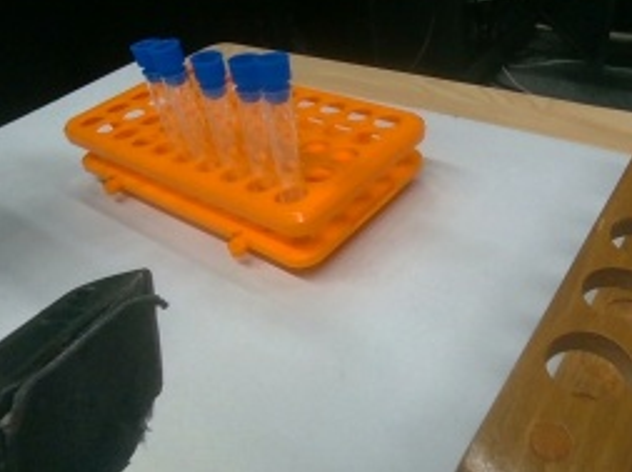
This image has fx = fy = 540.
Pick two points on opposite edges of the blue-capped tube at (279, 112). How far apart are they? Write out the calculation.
Real span ≈ 7.6 cm
Edge pixels: (272, 52), (291, 201)
Span in pixels = sqrt((291 - 272)^2 + (201 - 52)^2) = 150 px
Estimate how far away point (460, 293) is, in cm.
28.8
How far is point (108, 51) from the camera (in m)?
1.245
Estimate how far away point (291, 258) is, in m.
0.296
